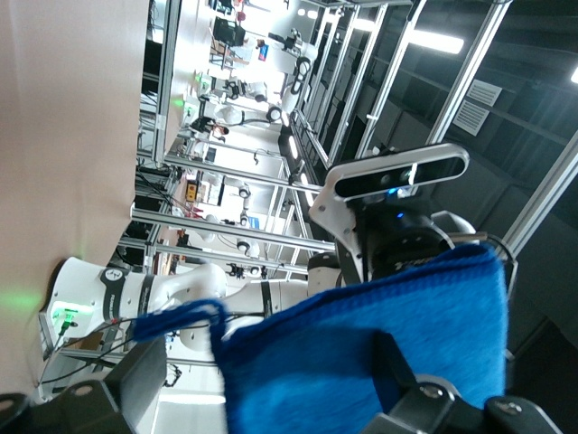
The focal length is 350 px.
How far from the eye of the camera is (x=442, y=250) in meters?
0.23

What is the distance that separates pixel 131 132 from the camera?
1.21 metres

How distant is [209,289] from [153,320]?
2.468 ft

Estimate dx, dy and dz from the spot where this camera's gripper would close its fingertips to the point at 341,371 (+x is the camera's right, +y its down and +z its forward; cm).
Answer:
(3.1, 0.1, -1.8)

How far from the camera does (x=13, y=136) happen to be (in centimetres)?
52.7

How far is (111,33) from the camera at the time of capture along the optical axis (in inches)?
33.22

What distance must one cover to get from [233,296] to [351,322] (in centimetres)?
64.6

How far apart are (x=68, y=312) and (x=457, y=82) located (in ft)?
4.66

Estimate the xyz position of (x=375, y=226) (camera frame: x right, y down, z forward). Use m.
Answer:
(0.058, 0.004, 0.246)

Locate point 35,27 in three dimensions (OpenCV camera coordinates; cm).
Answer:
(-39.3, -29.6, 53.4)

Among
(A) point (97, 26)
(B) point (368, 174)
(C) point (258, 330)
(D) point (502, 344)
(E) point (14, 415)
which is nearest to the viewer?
(E) point (14, 415)

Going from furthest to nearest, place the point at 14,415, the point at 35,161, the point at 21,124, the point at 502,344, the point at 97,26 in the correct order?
the point at 97,26
the point at 35,161
the point at 21,124
the point at 502,344
the point at 14,415

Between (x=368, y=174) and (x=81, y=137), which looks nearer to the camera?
(x=368, y=174)

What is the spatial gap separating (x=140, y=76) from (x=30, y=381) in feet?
3.08

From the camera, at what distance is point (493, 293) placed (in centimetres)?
14.9

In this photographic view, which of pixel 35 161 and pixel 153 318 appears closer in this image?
pixel 153 318

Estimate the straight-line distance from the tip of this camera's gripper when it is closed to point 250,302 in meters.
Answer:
0.59

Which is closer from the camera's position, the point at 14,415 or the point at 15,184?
the point at 14,415

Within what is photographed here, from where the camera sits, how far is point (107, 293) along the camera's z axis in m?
0.79

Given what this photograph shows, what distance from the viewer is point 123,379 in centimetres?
11.6

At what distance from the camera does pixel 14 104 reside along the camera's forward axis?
51.8 centimetres

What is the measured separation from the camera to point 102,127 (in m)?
0.91

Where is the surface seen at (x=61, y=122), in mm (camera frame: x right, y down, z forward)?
(-446, -191, 672)

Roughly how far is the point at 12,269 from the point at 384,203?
25.54 inches

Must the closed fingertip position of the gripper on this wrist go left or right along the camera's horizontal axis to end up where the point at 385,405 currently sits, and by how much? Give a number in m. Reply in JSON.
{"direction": "right", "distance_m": 0.045}

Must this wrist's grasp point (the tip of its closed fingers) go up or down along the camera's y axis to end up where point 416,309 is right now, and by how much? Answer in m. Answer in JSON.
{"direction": "up", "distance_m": 0.026}
